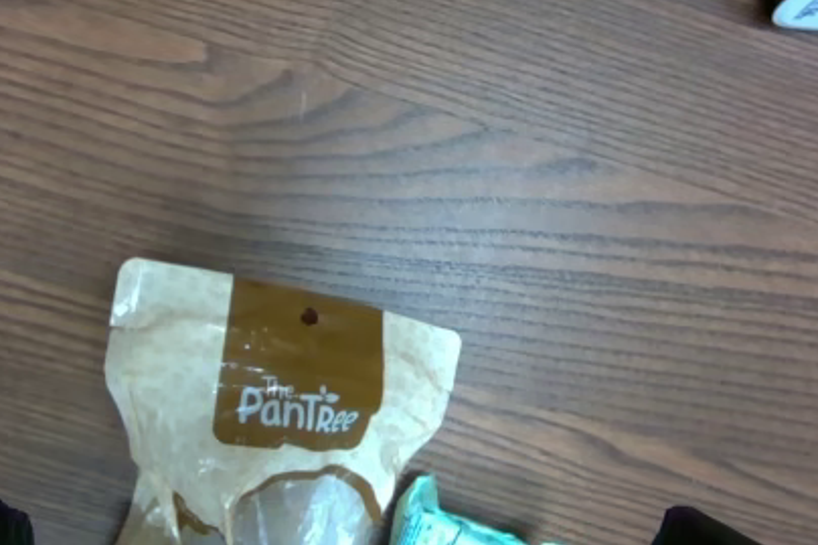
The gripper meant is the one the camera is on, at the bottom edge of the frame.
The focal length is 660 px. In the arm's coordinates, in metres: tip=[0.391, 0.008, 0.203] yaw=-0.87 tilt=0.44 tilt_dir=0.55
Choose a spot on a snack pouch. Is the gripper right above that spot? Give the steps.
Snack pouch: pixel (280, 383)
Where the gripper would land: (301, 383)
Gap right in the picture ≈ -0.008 m
Gap up in the picture ≈ 0.000 m
Picture right, in the arm's axes = (cos(yaw), sin(yaw)) = (cos(-0.87), sin(-0.87)) = (0.645, -0.764)
Picture up, in the arm's axes = (-sin(yaw), cos(yaw)) = (0.764, 0.645)
Move = gap right × picture right + gap up × picture up = -0.008 × (0.645, -0.764) + 0.000 × (0.764, 0.645) = (-0.005, 0.006) m
Target = tip + move = (0.391, 0.008) + (-0.005, 0.006) = (0.386, 0.014) m
Distance to move = √((-0.005)² + 0.006²) = 0.008 m
Lined up (within 0.02 m)? 0.008 < 0.02, so yes
